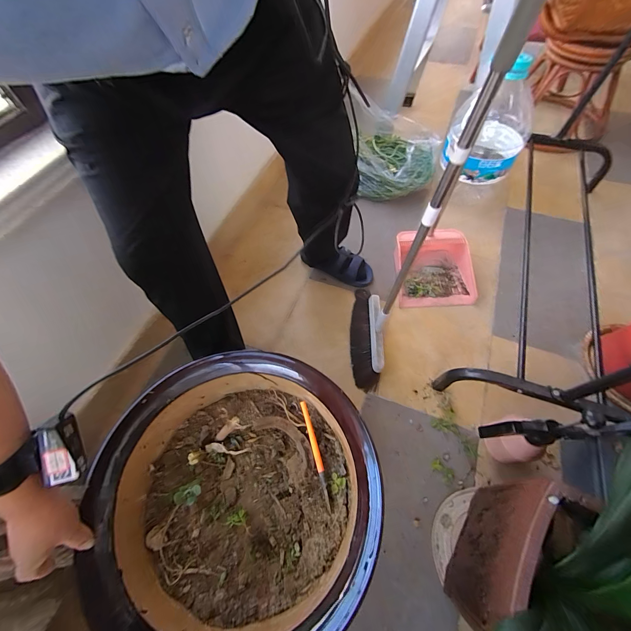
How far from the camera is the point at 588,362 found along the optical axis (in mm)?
809

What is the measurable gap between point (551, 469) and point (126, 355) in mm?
1115

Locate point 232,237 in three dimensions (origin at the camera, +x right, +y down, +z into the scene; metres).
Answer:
(-0.309, -0.288, 1.098)

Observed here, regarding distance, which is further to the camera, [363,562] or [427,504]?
[427,504]

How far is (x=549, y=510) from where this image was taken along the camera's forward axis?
1.477 feet

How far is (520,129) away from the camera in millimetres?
971

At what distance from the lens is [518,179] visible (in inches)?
45.22

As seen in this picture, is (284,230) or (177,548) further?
(284,230)

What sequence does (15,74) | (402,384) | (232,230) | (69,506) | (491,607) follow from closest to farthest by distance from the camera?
(15,74) → (69,506) → (491,607) → (402,384) → (232,230)

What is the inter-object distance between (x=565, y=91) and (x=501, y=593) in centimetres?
208.4

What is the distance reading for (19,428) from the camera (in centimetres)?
30.0

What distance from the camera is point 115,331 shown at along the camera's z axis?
81.2cm

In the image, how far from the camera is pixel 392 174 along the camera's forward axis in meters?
1.089

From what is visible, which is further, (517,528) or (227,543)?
(227,543)

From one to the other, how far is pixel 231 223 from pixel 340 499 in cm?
98.2

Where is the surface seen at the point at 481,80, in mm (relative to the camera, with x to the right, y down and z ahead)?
(538, -762, 956)

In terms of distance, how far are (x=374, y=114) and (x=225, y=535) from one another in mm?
1361

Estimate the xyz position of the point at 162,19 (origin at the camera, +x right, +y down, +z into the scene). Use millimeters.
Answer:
(-103, -199, 199)

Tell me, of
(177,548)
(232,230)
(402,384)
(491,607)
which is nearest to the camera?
(491,607)

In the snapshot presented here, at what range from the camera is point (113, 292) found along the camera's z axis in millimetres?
855

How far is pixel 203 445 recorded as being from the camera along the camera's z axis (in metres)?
0.577

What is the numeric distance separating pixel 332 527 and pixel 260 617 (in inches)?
6.15

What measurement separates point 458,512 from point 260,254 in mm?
949
